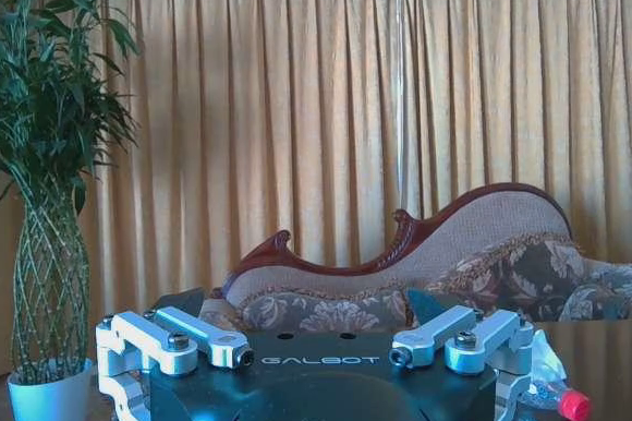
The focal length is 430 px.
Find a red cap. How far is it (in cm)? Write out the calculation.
Position in the image: (574, 404)
Endpoints: (568, 419), (581, 393)
Size in pixels = sqrt((581 - 568)**2 + (419 - 393)**2) = 29 px
True size ~ 3.4 cm
Depth = focal length * true size / size in pixels = 430 * 3.4 / 29 = 50.4 cm
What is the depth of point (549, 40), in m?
2.562
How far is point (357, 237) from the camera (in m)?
2.550
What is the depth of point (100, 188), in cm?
250.6
